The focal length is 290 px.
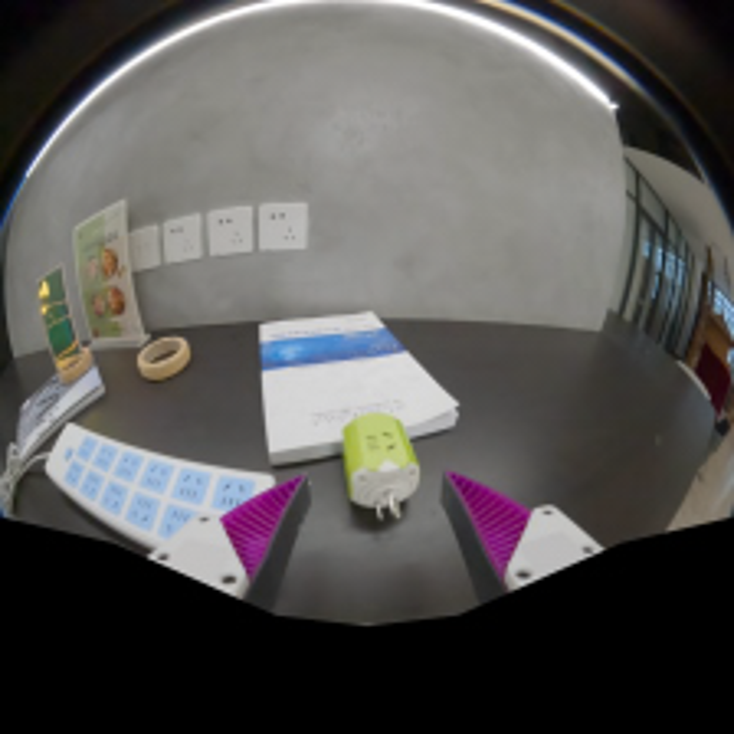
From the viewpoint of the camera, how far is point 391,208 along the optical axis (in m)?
0.475

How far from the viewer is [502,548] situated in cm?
7.5

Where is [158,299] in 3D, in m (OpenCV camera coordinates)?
(-0.449, -0.143, 0.482)

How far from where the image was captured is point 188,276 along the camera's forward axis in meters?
0.473

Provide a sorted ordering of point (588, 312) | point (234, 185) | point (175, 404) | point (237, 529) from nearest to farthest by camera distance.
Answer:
point (237, 529), point (175, 404), point (234, 185), point (588, 312)

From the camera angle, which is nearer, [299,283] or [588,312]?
[299,283]

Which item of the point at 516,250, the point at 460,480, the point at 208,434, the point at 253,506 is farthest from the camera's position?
the point at 516,250

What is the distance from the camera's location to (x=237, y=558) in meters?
0.070

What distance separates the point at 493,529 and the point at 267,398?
0.975ft

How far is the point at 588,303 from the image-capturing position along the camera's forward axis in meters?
0.645

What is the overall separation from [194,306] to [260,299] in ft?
0.488

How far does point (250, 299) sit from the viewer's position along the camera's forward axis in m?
0.527

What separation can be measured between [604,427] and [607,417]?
36 mm

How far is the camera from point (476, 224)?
508 mm

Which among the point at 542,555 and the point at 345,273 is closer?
the point at 542,555

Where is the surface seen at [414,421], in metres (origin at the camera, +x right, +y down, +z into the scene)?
(0.052, 0.061, 0.311)

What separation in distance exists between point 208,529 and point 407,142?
59.0cm

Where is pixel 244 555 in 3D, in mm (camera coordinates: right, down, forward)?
(-43, 66, 77)

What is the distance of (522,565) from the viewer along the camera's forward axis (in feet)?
0.197

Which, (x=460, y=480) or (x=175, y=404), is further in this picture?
(x=175, y=404)

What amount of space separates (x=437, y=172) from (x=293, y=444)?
20.55 inches

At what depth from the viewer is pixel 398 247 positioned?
51.8 centimetres

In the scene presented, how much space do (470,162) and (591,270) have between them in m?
0.485
